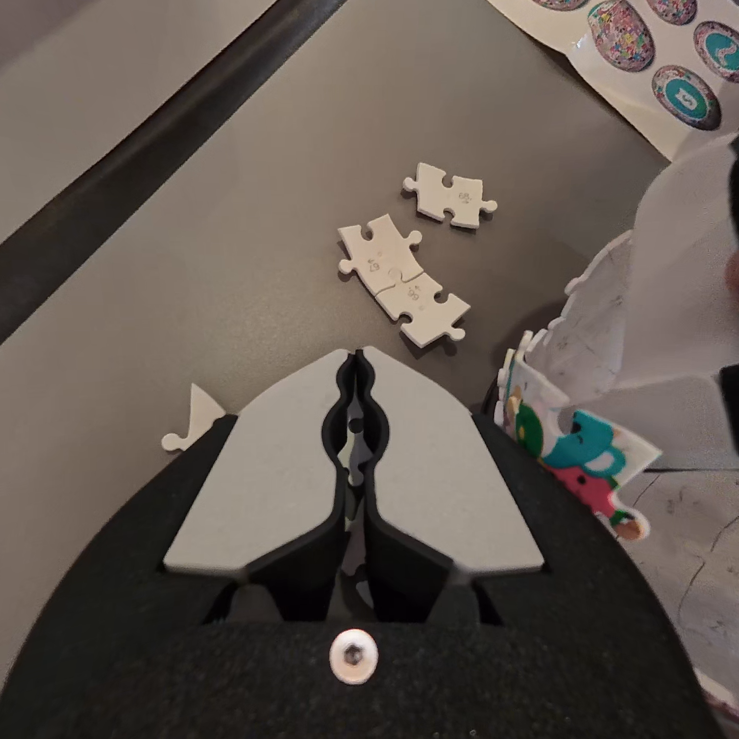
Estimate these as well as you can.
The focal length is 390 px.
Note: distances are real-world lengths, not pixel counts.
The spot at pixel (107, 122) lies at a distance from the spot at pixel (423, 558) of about 19.2 centimeters.
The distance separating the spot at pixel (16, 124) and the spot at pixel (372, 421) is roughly 17.5 centimeters.
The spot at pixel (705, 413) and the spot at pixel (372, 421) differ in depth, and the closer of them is the spot at pixel (705, 413).
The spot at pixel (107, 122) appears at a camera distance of 15.5 centimeters.
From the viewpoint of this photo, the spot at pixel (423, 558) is 6.4 centimeters away.
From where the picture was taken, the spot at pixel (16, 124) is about 14.7 centimeters away.
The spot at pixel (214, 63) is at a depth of 17.3 centimeters.
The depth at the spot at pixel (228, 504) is 7.2 centimeters.
